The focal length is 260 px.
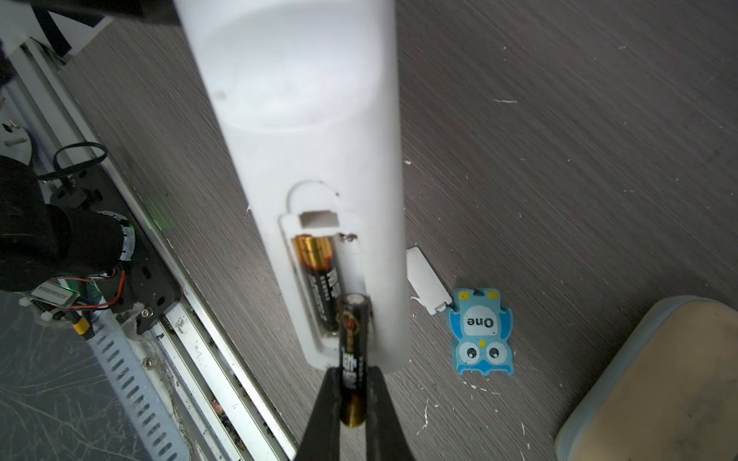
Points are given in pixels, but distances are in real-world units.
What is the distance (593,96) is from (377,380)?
1.117ft

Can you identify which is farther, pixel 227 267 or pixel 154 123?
pixel 154 123

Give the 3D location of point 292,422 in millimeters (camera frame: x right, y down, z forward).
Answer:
(-76, 180, 252)

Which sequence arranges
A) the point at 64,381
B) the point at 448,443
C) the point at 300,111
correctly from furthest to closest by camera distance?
1. the point at 64,381
2. the point at 448,443
3. the point at 300,111

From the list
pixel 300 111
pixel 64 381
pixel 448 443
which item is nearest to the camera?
pixel 300 111

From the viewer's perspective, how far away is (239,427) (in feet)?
0.827

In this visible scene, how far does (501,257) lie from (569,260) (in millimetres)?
61

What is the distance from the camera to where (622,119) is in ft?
0.891

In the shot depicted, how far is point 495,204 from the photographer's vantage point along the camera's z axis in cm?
26.8

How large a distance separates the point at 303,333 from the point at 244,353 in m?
0.210

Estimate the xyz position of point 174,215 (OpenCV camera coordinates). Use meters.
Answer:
(-0.227, -0.016, 0.286)

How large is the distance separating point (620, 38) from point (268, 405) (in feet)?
1.640

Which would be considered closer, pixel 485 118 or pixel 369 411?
pixel 369 411

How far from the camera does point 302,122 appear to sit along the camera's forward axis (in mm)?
61

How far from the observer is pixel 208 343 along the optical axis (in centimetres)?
26.8

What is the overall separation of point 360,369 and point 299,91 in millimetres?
79

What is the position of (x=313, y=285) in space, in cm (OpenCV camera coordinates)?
(-2.0, 1.8, 8.9)

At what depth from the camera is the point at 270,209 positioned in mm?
74

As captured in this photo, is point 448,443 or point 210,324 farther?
point 210,324

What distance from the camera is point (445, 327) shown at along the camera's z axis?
0.840 feet

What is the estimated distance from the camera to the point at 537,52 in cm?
28.5

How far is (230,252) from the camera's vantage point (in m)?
0.277

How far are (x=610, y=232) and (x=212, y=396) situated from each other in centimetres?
42.5
